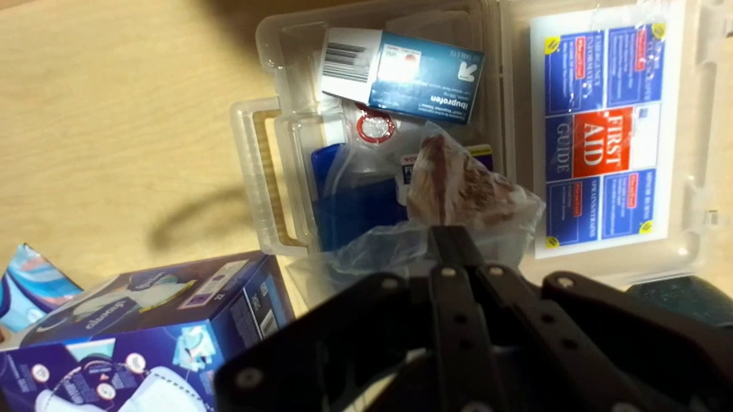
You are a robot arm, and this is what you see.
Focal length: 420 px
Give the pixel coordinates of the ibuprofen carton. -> (423,76)
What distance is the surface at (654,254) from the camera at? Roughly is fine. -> 0.39 m
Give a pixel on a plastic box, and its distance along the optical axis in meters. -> (300,62), 0.33 m
